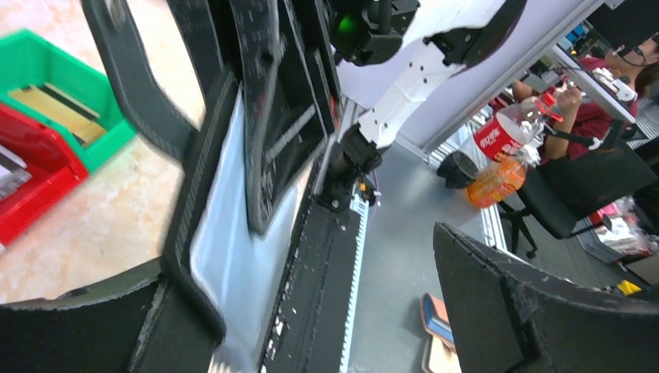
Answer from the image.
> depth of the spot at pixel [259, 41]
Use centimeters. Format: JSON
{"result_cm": 14.7}
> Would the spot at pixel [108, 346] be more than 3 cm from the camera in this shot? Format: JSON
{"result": true}
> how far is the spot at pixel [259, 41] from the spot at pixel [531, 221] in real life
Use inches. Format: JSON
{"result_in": 133.5}
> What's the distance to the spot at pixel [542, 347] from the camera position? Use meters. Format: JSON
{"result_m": 0.070}
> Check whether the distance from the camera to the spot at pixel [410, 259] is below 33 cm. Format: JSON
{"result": false}
